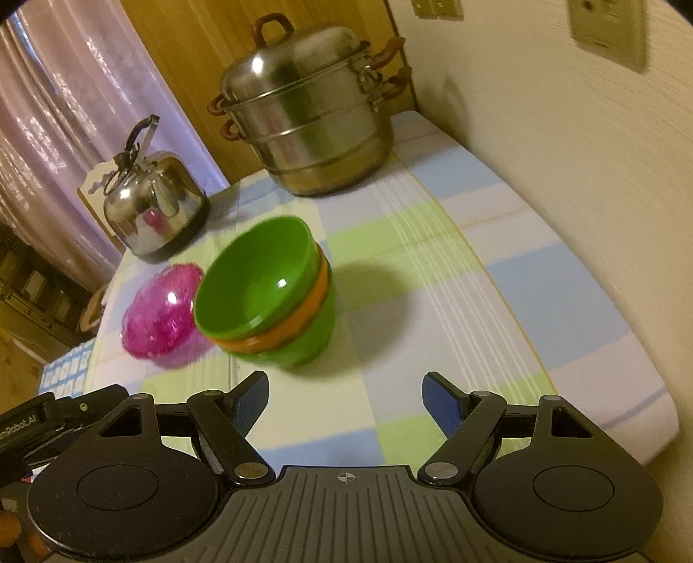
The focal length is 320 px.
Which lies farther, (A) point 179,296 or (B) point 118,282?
(B) point 118,282

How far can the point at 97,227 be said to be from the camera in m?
1.482

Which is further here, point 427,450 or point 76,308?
point 76,308

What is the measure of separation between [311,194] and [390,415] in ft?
1.351

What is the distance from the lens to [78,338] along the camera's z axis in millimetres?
1659

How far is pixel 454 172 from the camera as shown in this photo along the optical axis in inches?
19.08

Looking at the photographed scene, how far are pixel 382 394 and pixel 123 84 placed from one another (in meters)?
1.719

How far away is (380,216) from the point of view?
47.6 cm

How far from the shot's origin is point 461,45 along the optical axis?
1.155ft

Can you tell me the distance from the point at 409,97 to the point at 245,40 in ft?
1.330

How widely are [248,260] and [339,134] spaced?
0.250 m

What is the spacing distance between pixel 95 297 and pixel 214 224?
1.901m

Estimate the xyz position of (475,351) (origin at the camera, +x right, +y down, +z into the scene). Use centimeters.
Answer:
(13.2, 5.3, 30.4)

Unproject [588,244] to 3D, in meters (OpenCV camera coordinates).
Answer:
(0.285, -0.063, 0.296)

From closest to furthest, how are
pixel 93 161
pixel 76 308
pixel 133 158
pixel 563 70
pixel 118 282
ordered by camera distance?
pixel 563 70
pixel 133 158
pixel 118 282
pixel 93 161
pixel 76 308

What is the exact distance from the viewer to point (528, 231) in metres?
0.366

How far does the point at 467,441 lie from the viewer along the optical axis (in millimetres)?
67

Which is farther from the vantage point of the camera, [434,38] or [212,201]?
[212,201]

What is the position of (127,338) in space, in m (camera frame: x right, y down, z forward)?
(-0.357, 0.065, 0.445)

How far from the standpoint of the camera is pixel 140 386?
0.433m

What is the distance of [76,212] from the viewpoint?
1.382 meters

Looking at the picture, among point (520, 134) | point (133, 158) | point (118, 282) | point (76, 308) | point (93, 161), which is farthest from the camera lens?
point (76, 308)

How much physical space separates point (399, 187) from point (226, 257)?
0.986 feet
